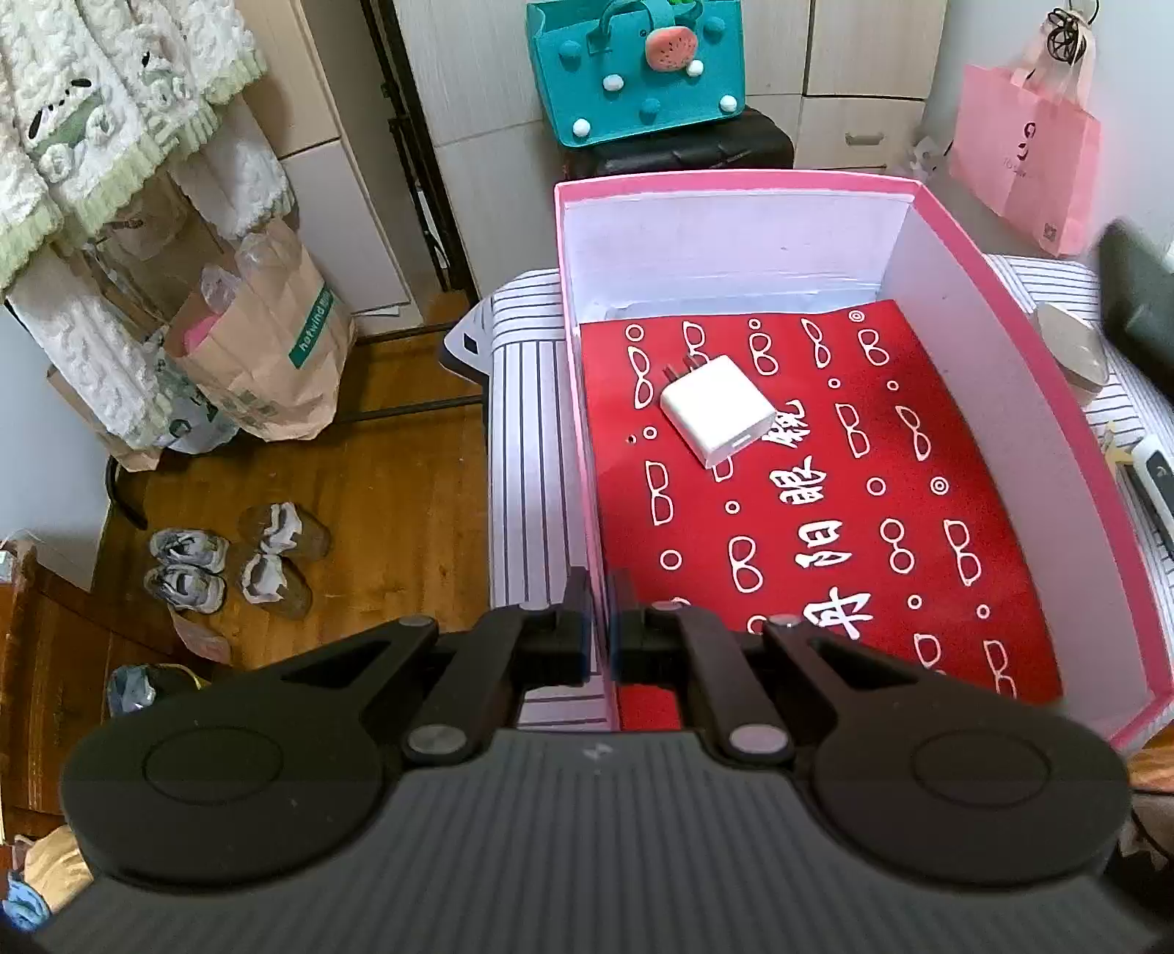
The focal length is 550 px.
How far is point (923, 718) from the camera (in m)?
0.057
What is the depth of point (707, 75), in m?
0.654
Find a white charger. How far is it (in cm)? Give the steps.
Location: (715, 405)
Endpoints: (689, 370), (745, 446)
Size in pixels = √((745 − 689)² + (446 − 370)²) = 94 px
Physical size ≈ 4.7 cm
Depth = focal length × physical size / size in pixels = 550 × 4.7 / 94 = 27.5 cm
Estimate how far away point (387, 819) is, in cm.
4.6
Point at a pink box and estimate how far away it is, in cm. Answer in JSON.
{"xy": [739, 240], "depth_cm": 28.0}
